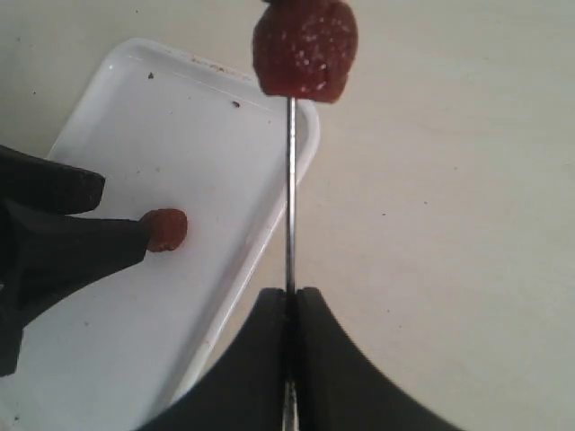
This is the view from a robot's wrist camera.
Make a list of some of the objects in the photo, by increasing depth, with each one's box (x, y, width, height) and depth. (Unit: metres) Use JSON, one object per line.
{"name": "dark red meat chunk", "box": [252, 0, 106, 102], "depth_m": 0.094}
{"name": "dark red meat chunk", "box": [140, 208, 48, 44], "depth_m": 0.248}
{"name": "white tray", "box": [0, 40, 286, 391], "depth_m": 0.297}

